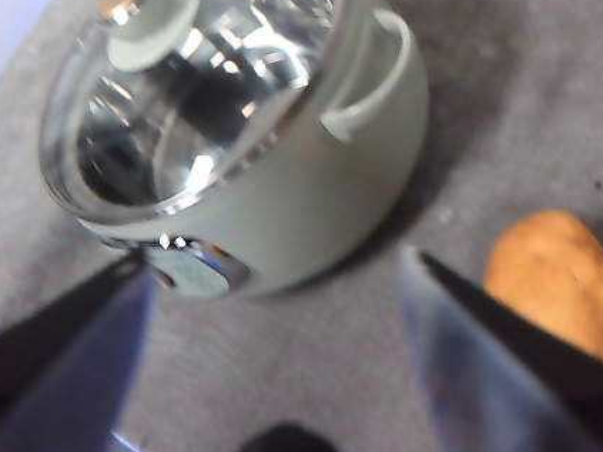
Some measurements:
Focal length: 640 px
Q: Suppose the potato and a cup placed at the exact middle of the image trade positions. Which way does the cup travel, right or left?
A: Right
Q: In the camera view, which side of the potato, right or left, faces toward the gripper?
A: Left
